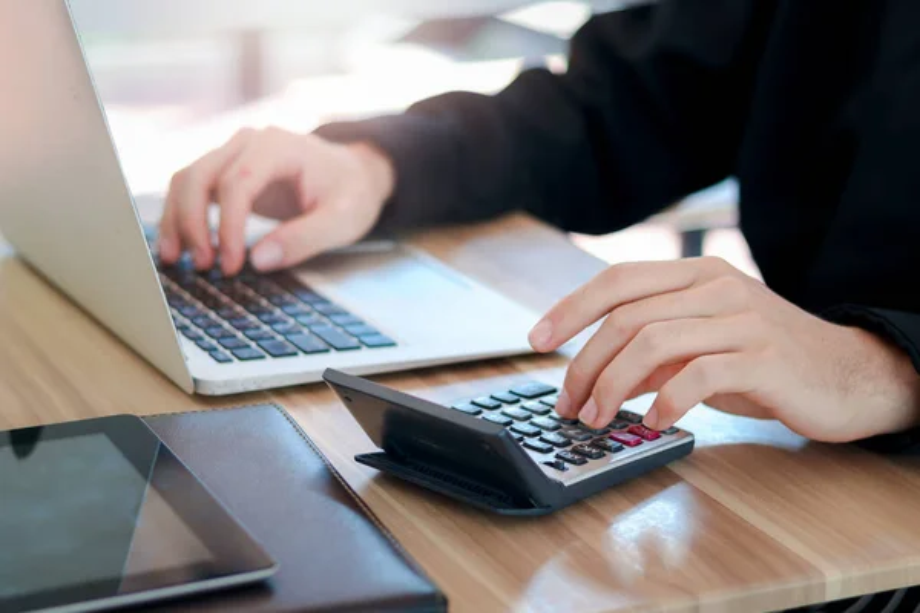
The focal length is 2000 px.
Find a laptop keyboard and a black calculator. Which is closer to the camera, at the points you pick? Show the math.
Laptop keyboard: at (261, 317), depth ≈ 116.5 cm
Black calculator: at (502, 446), depth ≈ 93.3 cm
Comparison: 93.3 < 116.5
Closer: black calculator
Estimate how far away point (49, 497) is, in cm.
91.7
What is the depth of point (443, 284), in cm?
125.8
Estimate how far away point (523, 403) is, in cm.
105.4
